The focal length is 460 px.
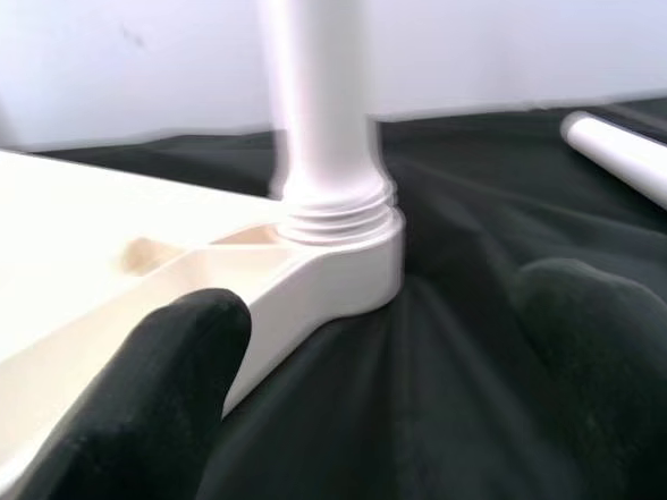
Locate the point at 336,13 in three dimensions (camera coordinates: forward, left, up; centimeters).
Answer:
(19.9, -0.1, 10.2)

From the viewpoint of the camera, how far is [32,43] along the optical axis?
19.27 inches

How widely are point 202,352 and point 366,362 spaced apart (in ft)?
0.453

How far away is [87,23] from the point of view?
47.4 cm

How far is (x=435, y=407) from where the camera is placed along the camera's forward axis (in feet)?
0.579

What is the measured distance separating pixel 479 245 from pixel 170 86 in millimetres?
377

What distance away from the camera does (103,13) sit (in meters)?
0.468

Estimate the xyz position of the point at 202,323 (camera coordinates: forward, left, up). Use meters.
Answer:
(0.080, 0.023, -0.013)

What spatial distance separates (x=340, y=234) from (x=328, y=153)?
0.129 ft

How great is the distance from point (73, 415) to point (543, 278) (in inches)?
3.25

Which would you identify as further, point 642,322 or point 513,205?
point 513,205

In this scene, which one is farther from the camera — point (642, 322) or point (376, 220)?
point (376, 220)

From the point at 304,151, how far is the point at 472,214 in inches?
5.78

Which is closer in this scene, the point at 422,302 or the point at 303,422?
the point at 303,422

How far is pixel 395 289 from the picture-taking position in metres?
0.245

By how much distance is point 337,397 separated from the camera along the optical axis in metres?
0.188

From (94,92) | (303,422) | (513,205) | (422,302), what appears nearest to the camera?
(303,422)

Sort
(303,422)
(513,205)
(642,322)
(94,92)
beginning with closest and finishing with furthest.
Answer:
1. (642,322)
2. (303,422)
3. (513,205)
4. (94,92)

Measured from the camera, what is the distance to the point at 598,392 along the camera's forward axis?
0.232 ft

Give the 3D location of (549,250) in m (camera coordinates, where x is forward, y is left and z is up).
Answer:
(0.266, -0.126, 0.000)

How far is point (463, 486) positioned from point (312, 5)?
0.191 meters

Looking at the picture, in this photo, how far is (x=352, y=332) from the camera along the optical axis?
0.742ft

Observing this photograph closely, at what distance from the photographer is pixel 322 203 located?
0.749 ft
